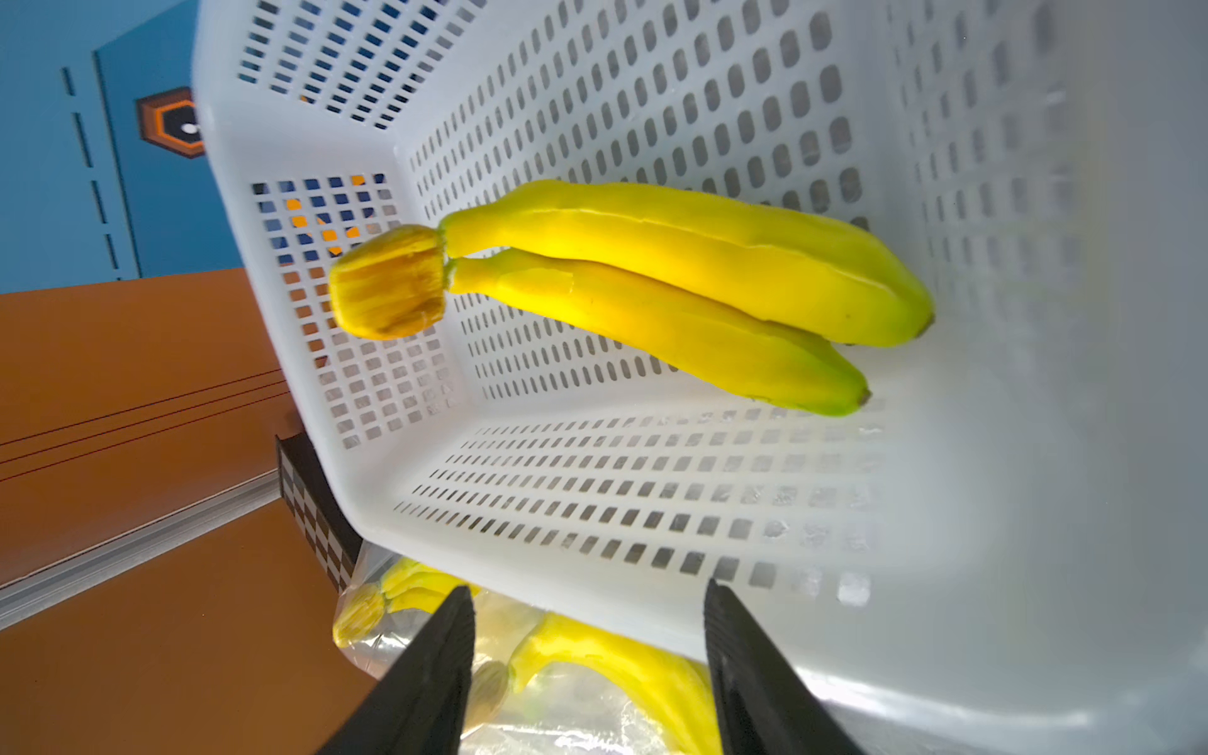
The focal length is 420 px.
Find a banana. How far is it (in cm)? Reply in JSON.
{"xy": [761, 360], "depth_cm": 13.9}
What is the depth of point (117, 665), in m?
0.623
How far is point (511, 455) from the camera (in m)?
0.246
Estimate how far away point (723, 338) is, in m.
0.146
